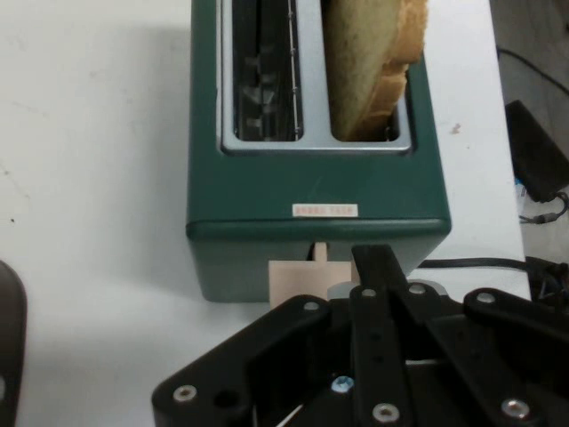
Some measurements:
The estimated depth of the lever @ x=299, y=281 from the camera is 250 mm.
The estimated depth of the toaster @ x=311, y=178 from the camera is 253 mm.
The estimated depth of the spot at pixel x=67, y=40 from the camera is 460 mm.
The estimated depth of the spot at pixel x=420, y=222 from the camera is 252 mm.
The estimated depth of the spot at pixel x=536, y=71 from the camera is 1207 mm.
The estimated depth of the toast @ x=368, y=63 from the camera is 274 mm.
